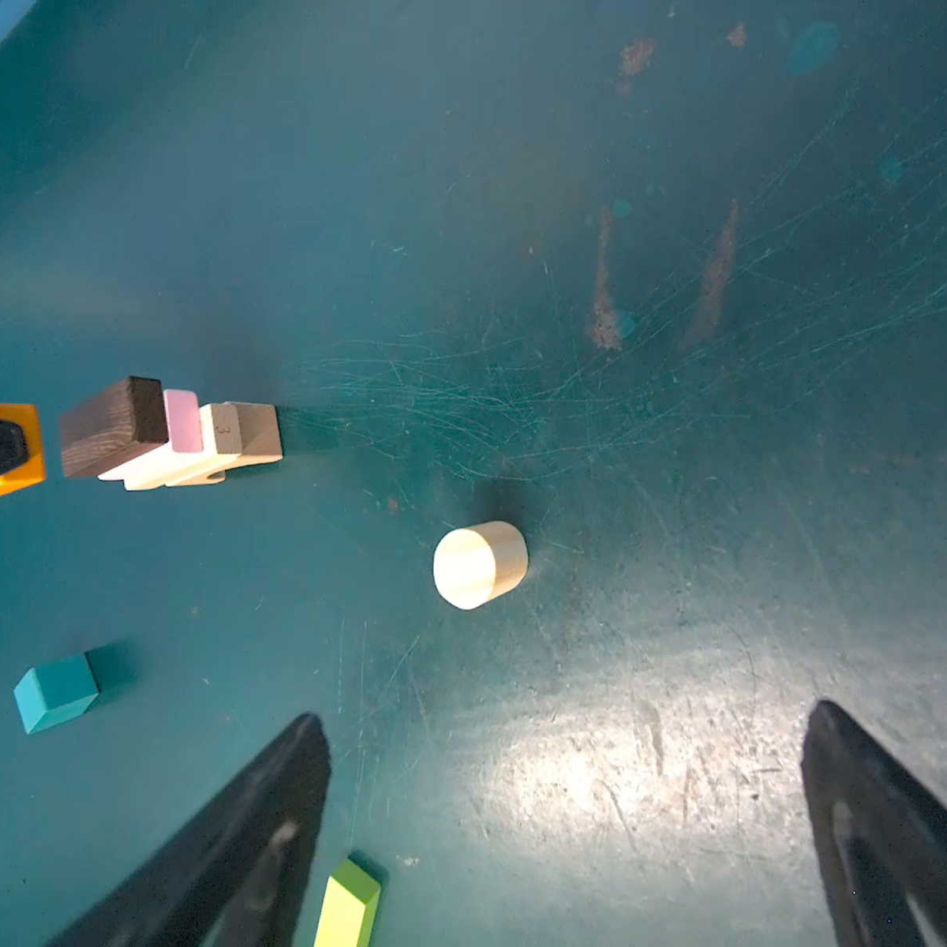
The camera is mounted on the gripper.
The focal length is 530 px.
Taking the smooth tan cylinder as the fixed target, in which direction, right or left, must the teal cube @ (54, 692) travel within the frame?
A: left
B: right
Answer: B
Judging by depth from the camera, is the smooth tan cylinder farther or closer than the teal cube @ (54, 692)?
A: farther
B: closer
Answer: B
